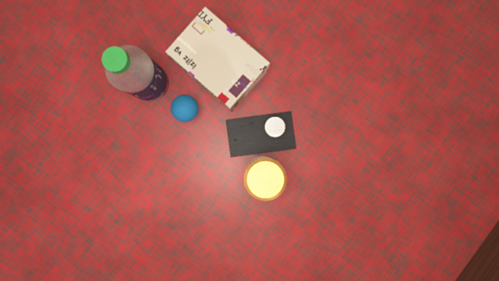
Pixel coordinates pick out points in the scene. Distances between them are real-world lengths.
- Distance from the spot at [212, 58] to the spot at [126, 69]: 13.4 cm
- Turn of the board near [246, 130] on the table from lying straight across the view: 8°
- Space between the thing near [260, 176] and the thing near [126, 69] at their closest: 17.3 cm
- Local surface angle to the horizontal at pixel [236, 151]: 0°
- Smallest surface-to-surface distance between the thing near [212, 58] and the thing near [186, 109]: 2.3 cm
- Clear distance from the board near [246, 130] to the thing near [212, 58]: 1.1 cm
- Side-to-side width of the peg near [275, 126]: 3.0 cm
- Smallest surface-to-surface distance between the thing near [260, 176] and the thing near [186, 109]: 10.9 cm
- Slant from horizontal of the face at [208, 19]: 0°
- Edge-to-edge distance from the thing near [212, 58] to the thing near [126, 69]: 2.1 cm
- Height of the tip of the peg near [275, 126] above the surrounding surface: 2.9 cm
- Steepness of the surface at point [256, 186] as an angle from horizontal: 0°
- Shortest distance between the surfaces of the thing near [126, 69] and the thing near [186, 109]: 2.2 cm
